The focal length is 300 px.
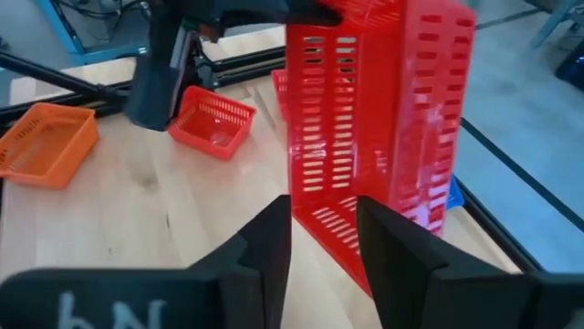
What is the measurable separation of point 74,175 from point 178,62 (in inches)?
18.23

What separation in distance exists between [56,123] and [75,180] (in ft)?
0.434

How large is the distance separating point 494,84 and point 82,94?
2.392m

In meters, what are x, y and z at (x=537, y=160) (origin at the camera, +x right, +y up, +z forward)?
(1.409, 0.020, 1.686)

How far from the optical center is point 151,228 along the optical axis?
0.469 metres

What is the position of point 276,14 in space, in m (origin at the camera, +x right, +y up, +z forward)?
(-0.009, 0.093, 0.184)

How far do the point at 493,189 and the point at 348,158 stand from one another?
1.633 metres

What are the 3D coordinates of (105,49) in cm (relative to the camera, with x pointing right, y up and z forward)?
(-114.1, 69.6, 179.9)

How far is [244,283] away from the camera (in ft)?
0.176

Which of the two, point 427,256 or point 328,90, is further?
point 328,90

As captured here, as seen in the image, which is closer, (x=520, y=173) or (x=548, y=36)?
(x=520, y=173)

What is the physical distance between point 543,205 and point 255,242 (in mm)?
1946

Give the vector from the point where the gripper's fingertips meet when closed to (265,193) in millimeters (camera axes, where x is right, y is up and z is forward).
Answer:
(-58, -33, 415)

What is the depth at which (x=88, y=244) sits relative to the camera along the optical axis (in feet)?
1.457

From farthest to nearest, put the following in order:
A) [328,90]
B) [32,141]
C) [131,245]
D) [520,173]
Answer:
[520,173] > [32,141] > [131,245] > [328,90]

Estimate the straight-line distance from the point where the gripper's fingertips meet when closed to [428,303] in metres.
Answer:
0.052

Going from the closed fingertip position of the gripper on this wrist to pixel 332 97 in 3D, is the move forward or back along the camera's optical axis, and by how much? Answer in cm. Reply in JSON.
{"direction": "forward", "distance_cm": 13.1}

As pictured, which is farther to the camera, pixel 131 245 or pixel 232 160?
pixel 232 160

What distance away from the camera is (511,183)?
1.574m

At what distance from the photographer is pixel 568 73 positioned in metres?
2.089

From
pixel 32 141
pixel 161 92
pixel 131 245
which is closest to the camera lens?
pixel 161 92

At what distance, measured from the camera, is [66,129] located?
55.1 cm

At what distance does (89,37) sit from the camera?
1.863 m

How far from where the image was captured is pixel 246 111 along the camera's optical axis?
573 mm

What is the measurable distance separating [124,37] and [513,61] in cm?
278.5

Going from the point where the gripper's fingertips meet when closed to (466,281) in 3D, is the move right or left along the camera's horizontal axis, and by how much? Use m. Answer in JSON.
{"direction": "right", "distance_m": 0.020}

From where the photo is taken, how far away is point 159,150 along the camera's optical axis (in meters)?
0.556
